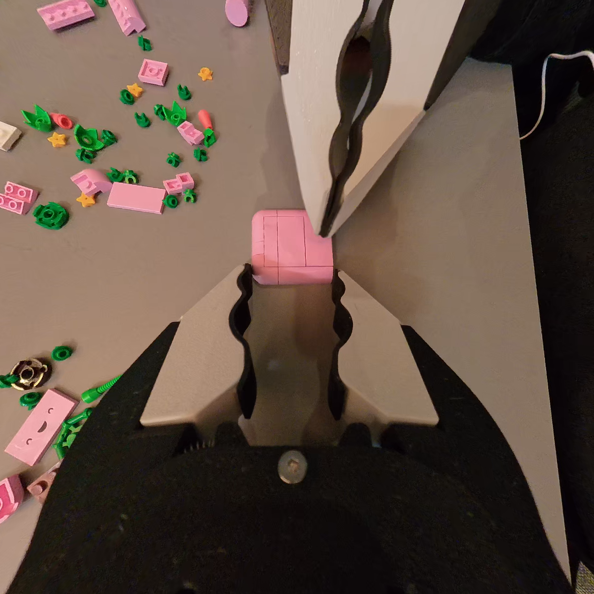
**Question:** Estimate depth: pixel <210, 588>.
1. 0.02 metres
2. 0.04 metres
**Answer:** 2

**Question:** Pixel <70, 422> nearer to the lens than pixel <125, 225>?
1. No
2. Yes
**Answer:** 2

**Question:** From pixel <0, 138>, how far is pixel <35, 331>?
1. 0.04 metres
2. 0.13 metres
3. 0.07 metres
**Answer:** 2

